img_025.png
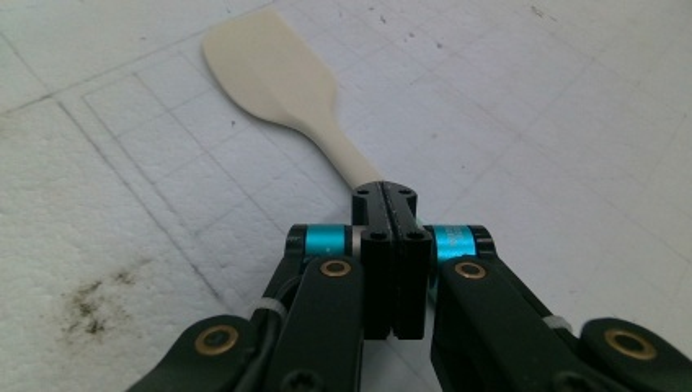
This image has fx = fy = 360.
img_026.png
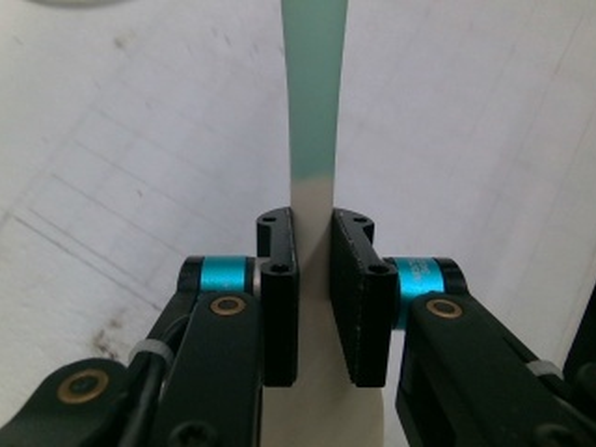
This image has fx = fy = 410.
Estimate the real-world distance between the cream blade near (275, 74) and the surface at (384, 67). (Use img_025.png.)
4.7 cm

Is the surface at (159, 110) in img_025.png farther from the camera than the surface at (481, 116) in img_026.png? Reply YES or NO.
NO

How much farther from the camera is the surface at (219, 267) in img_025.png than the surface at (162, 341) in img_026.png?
3.5 cm

